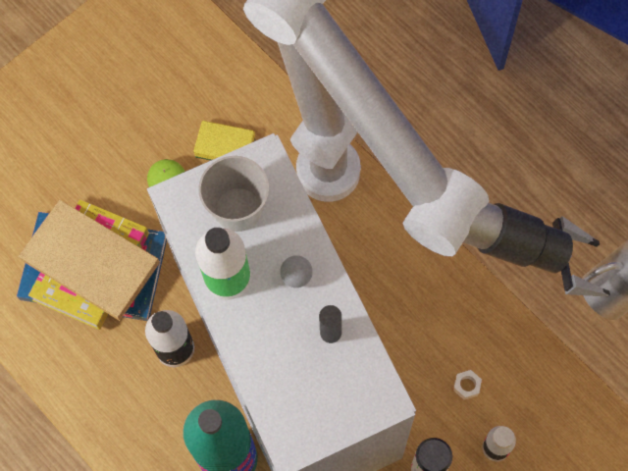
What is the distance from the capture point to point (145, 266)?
1.968m

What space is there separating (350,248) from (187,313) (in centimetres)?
28.3

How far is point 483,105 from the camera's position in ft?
9.174

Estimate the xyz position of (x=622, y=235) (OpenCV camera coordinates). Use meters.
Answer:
(0.659, -0.001, 2.690)

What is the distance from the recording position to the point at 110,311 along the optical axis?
194.5 cm

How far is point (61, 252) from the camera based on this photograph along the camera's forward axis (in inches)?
77.87

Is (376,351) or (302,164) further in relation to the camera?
(302,164)

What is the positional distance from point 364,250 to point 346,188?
4.11 inches

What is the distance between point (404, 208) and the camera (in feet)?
6.789

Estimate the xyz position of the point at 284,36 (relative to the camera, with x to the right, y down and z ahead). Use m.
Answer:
(-0.038, -0.254, 1.609)

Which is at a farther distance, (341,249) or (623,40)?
(623,40)

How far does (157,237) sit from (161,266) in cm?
4.7

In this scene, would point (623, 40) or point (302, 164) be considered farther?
point (623, 40)

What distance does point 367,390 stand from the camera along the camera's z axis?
1622 mm

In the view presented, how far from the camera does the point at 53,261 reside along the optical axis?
6.474 ft

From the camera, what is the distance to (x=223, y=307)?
166.2cm

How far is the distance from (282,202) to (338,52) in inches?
9.09
